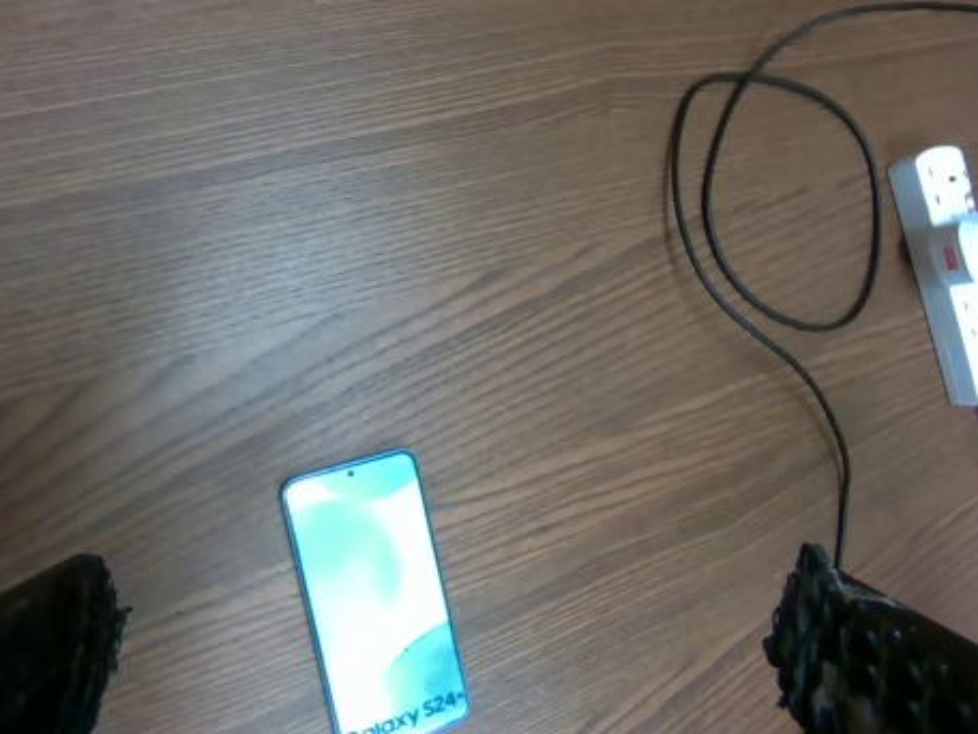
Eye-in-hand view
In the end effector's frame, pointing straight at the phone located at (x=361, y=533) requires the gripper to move down.
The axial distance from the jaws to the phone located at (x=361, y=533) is 22.5 cm.
